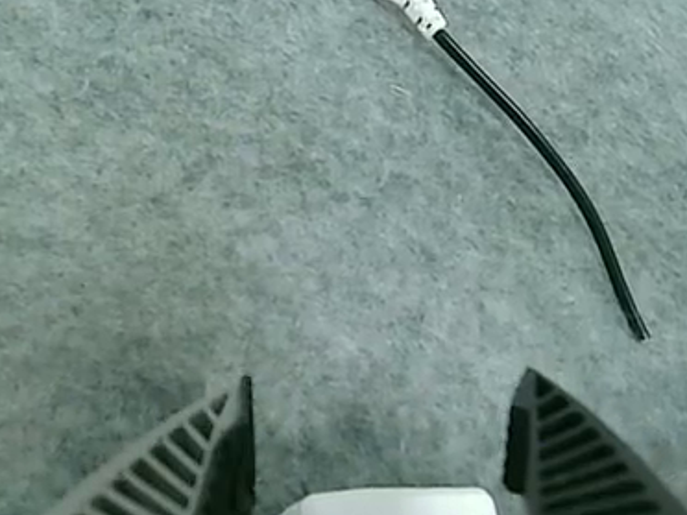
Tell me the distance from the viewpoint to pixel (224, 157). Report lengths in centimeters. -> 23.0
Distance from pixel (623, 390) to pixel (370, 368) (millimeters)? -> 95
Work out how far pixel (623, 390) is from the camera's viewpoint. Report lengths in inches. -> 10.4
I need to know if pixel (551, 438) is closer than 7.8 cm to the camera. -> No.
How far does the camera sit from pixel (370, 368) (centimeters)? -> 21.8
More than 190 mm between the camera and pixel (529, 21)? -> Yes.
